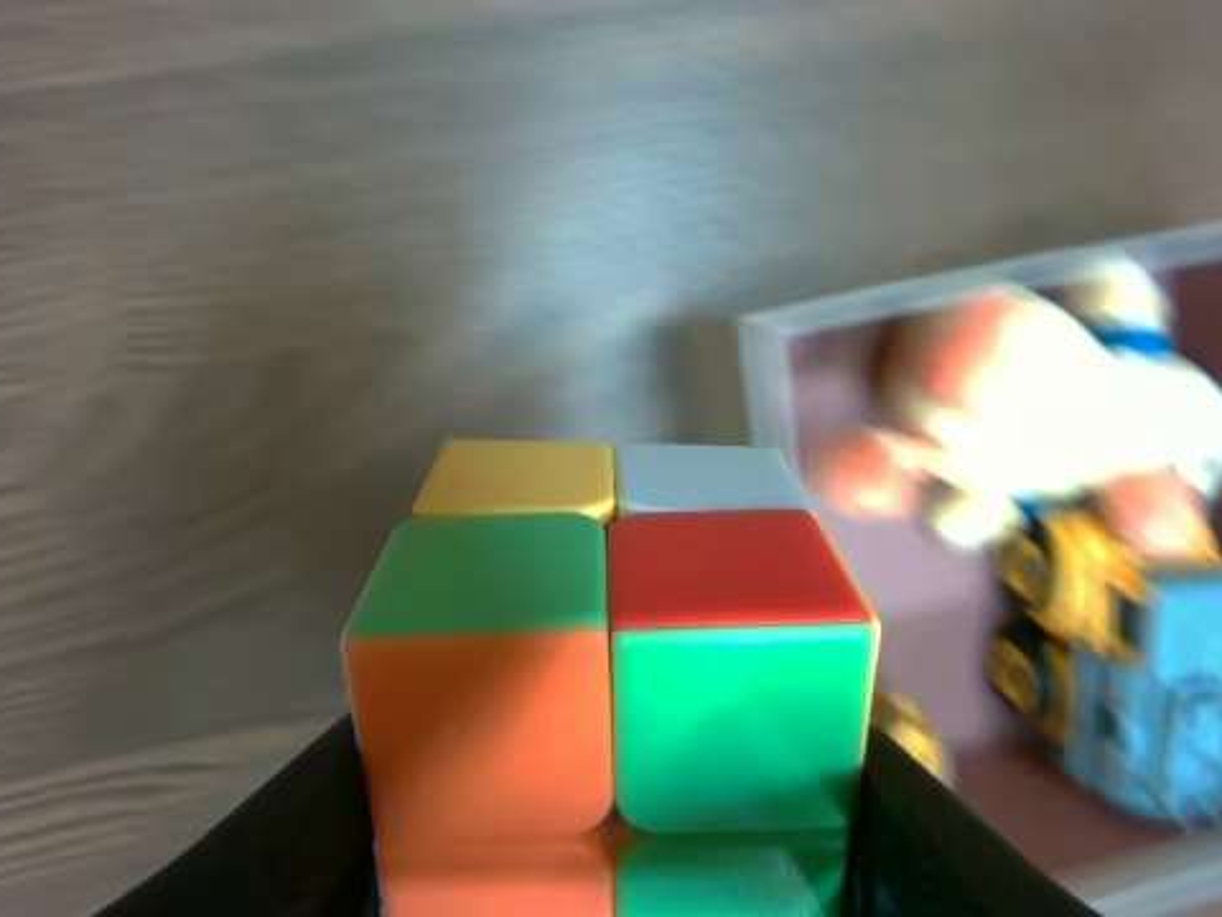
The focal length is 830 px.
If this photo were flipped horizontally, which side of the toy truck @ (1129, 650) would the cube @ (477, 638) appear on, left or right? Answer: right
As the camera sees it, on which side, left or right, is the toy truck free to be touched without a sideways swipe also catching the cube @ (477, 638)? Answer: right
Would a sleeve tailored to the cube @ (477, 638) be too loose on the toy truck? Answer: no
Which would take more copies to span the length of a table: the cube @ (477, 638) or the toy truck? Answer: the cube
